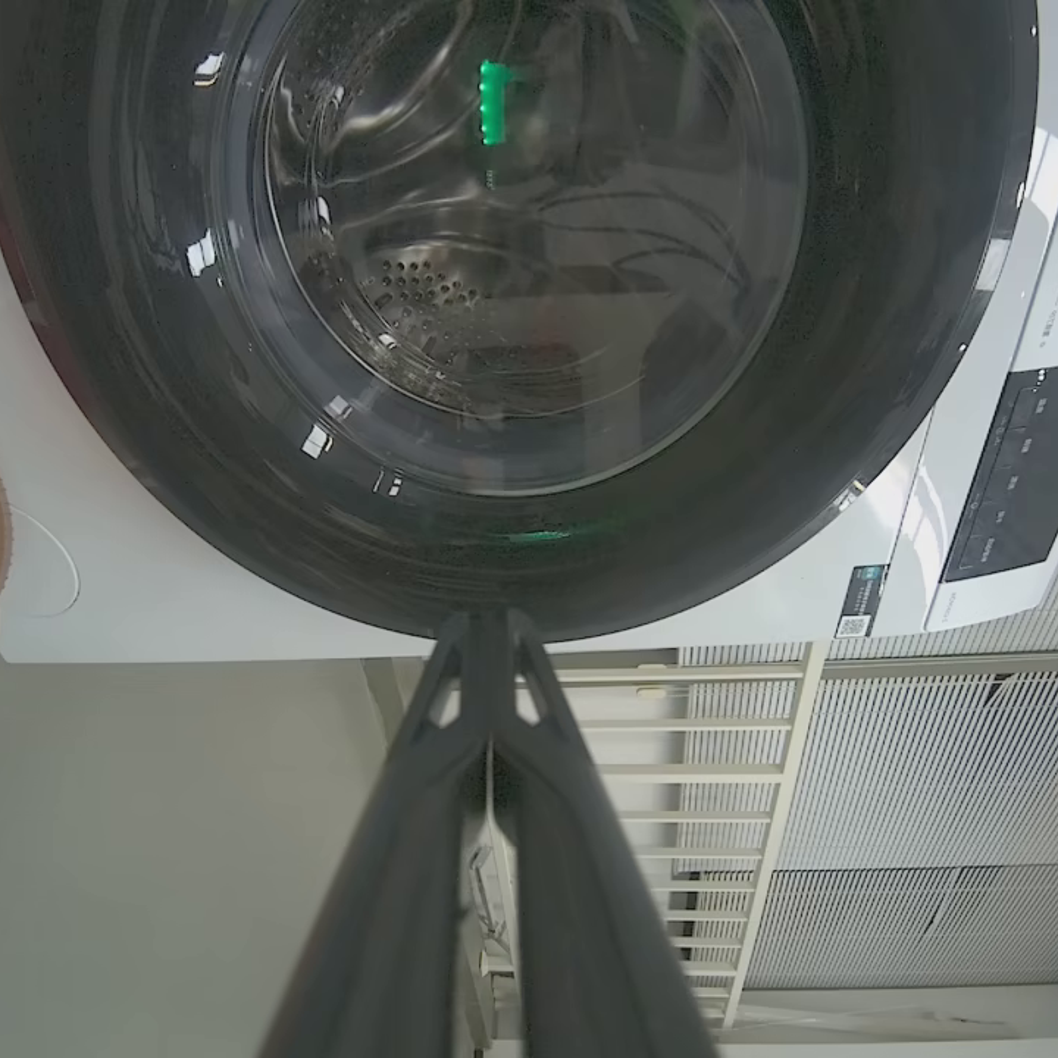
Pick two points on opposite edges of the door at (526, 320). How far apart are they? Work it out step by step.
Physical span ≈ 46.9 cm
Edges: (33, 320), (976, 320)
Span in the image = 976 − 33 = 943 px
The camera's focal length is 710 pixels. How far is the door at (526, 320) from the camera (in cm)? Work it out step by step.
Distance from the camera = focal length × physical span ÷ span in the image = 710 × 46.9 ÷ 943 = 35.3 cm
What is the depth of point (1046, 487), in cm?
44.6
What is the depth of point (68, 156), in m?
0.327
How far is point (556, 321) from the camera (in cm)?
41.4
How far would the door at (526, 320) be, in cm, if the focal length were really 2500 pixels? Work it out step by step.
Distance from the camera = focal length × physical span ÷ span in the image = 2500 × 46.9 ÷ 943 = 124.3 cm
